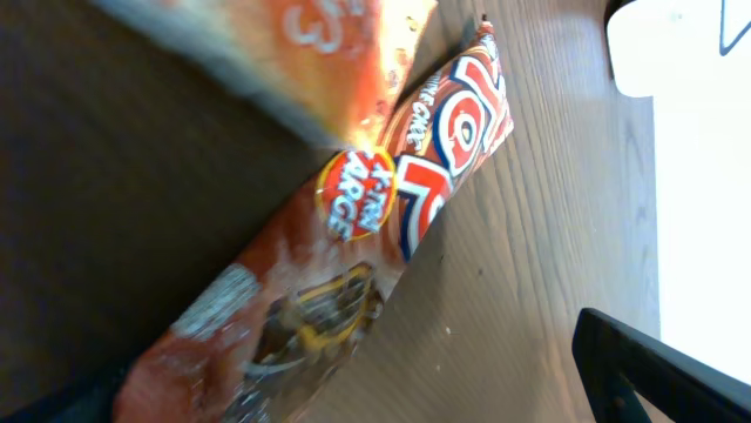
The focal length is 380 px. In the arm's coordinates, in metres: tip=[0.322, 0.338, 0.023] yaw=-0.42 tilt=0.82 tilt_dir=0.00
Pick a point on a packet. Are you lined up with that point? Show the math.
Packet: pixel (313, 56)
Going straight down, the gripper lands at: (350, 339)
Offset right in the image ≈ -0.012 m
Offset up in the image ≈ 0.068 m
Image right, in the arm's axes = (cos(yaw), sin(yaw)) = (cos(-0.42), sin(-0.42)) = (0.913, -0.408)
Image up, in the arm's axes = (-sin(yaw), cos(yaw)) = (0.408, 0.913)
Move = offset right * image right + offset up * image up = -0.012 * (0.913, -0.408) + 0.068 * (0.408, 0.913) = (0.017, 0.067) m
Target = tip + move = (0.322, 0.338) + (0.017, 0.067) = (0.339, 0.405) m
Distance to move = sqrt(0.017^2 + 0.067^2) = 0.069 m
Lined up (within 0.02 m)? 0.069 >= 0.02, so no
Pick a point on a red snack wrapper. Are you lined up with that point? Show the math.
Red snack wrapper: pixel (243, 358)
Going straight down, the gripper lands at: (350, 339)
Offset right in the image ≈ -0.029 m
Offset up in the image ≈ 0.006 m (as if seen from straight overhead; perspective puts the point's pixel below the landing spot)
Image right, in the arm's axes = (cos(yaw), sin(yaw)) = (cos(-0.42), sin(-0.42)) = (0.913, -0.408)
Image up, in the arm's axes = (-sin(yaw), cos(yaw)) = (0.408, 0.913)
Move = offset right * image right + offset up * image up = -0.029 * (0.913, -0.408) + 0.006 * (0.408, 0.913) = (-0.024, 0.017) m
Target = tip + move = (0.322, 0.338) + (-0.024, 0.017) = (0.298, 0.355) m
Distance to move = sqrt((-0.024)^2 + 0.017^2) = 0.029 m
Lined up (within 0.02 m)? 0.029 >= 0.02, so no
